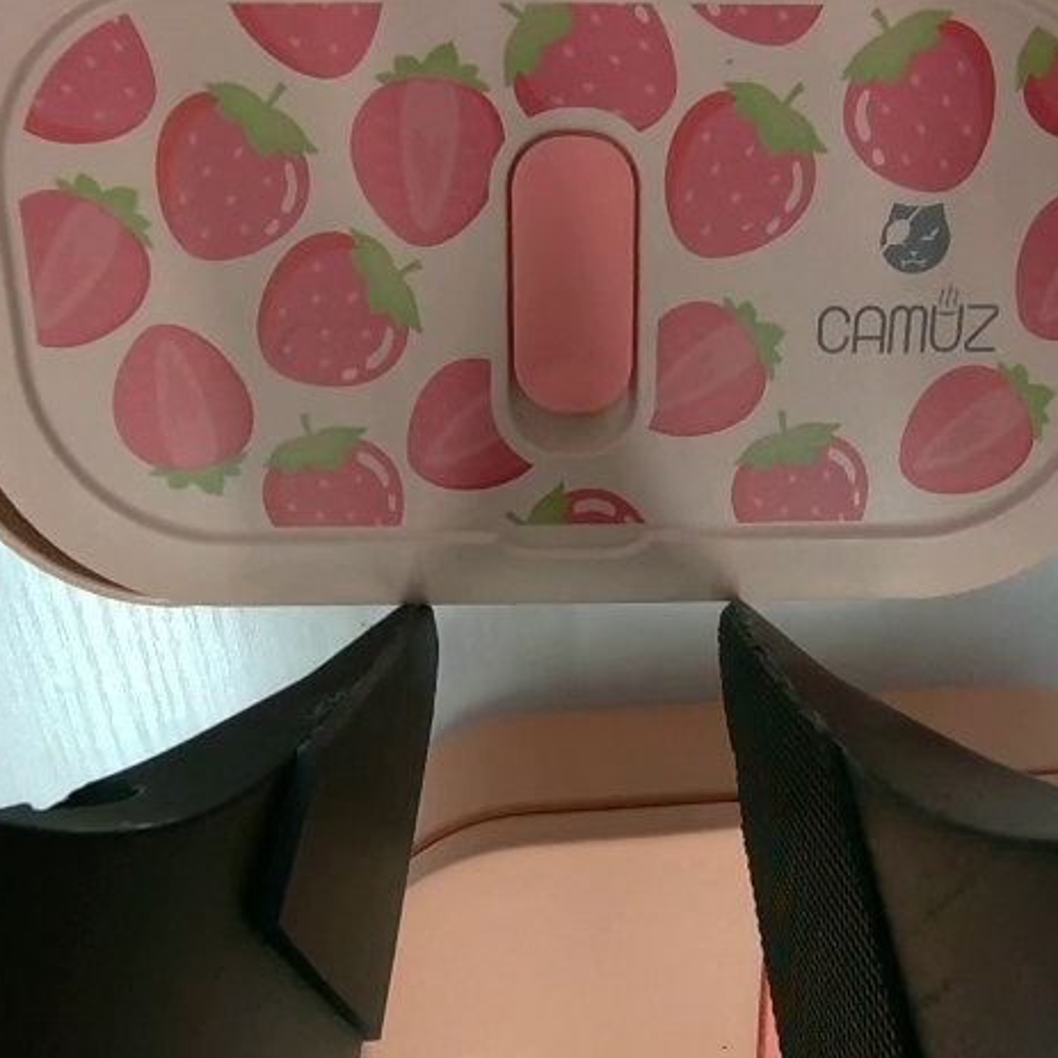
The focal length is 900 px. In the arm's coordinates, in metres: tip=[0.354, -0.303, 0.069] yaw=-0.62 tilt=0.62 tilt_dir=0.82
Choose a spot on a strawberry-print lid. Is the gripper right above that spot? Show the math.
Strawberry-print lid: pixel (220, 202)
Going straight down, the gripper lands at: (570, 625)
Gap right in the picture ≈ -0.049 m
Gap up in the picture ≈ 0.067 m
Picture right, in the arm's axes = (cos(yaw), sin(yaw)) = (cos(-0.62), sin(-0.62)) = (0.814, -0.581)
Picture up, in the arm's axes = (-sin(yaw), cos(yaw)) = (0.581, 0.814)
Move = gap right × picture right + gap up × picture up = -0.049 × (0.814, -0.581) + 0.067 × (0.581, 0.814) = (-0.001, 0.083) m
Target = tip + move = (0.354, -0.303) + (-0.001, 0.083) = (0.353, -0.220) m
Distance to move = √((-0.001)² + 0.083²) = 0.083 m
Lined up (within 0.02 m)? 0.083 ≥ 0.02, so no
